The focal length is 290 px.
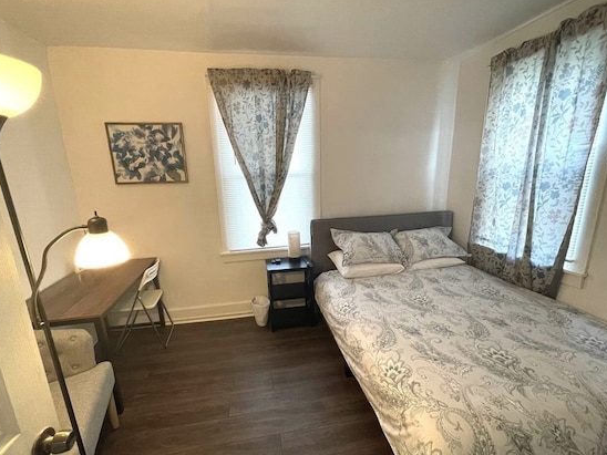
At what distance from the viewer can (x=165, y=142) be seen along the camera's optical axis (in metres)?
2.60

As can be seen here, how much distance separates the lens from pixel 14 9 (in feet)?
5.99

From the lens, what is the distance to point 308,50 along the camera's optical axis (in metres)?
2.59

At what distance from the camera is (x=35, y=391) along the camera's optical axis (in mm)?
630

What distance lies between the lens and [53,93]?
7.80 feet

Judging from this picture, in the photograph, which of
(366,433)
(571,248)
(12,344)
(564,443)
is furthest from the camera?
(571,248)

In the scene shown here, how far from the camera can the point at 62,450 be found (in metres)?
0.63

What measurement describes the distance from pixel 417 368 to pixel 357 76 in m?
2.58

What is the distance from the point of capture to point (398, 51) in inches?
106

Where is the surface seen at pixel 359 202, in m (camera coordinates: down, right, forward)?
(-0.26, 0.59, 3.08)

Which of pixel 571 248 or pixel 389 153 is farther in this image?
pixel 389 153

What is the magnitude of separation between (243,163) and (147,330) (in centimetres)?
188

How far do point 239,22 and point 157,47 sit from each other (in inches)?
32.2

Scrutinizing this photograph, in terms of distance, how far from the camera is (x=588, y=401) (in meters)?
1.12

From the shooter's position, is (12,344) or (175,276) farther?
(175,276)

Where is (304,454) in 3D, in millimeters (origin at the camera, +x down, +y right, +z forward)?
(1255, 2, 1523)

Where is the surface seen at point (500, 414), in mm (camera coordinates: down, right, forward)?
(714, 746, 1062)

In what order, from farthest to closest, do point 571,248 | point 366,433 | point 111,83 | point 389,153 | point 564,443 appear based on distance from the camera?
point 389,153, point 111,83, point 571,248, point 366,433, point 564,443

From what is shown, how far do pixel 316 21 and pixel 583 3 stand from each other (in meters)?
1.65

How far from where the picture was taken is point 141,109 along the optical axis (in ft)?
8.31

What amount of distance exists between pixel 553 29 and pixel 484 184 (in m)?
1.10

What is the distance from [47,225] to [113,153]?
782mm
